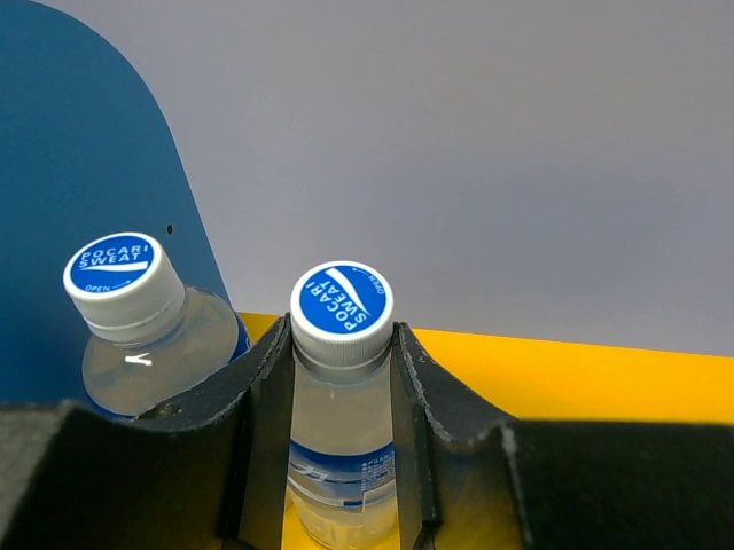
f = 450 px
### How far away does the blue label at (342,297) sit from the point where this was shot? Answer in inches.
approx. 5.1 inches

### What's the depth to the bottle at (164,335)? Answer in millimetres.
approx. 145 millimetres

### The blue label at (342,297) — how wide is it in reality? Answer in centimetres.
approx. 2.4 centimetres

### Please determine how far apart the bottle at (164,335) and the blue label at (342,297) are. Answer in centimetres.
approx. 6.2 centimetres

